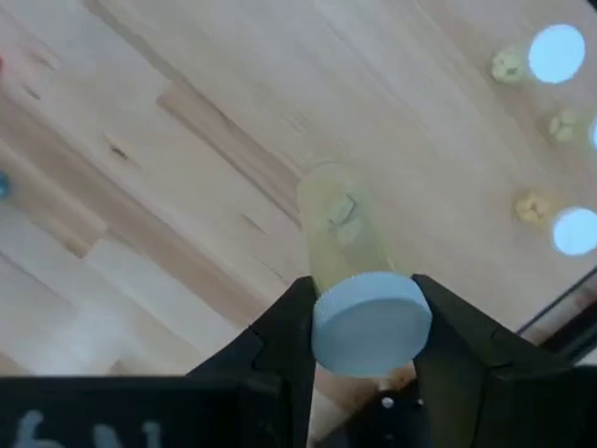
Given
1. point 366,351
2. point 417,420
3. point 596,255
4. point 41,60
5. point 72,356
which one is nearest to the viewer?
point 366,351

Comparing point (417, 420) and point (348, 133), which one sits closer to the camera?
point (348, 133)

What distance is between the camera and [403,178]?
0.884ft

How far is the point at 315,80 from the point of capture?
0.257m

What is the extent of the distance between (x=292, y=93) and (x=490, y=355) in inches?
8.96

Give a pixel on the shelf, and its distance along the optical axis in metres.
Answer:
(289, 101), 0.263 metres

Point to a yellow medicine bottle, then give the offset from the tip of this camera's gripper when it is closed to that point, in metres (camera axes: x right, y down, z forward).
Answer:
[340, 243], offset (-0.005, -0.014, -0.005)

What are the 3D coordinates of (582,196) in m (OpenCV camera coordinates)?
(0.190, -0.019, 0.259)

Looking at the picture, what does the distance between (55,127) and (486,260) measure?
348 millimetres

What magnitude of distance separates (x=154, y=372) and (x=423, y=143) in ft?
1.056

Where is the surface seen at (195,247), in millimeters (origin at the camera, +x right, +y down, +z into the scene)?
(-87, 20, 349)

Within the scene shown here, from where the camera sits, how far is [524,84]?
0.798 ft

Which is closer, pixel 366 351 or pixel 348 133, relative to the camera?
pixel 366 351

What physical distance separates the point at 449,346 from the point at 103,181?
0.332 m

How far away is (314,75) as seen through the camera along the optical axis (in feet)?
0.841

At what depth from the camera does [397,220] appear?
0.279 metres

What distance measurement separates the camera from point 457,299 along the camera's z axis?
0.087 m

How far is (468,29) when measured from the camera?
0.781 ft

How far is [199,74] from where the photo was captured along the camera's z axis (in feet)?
0.866
